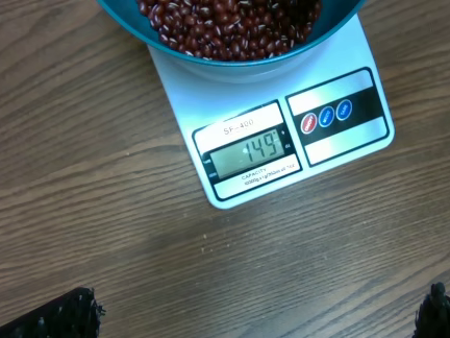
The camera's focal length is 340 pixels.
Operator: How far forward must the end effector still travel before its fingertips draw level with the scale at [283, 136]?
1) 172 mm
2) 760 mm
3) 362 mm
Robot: 1
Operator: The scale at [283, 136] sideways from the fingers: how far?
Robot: right: 15 mm
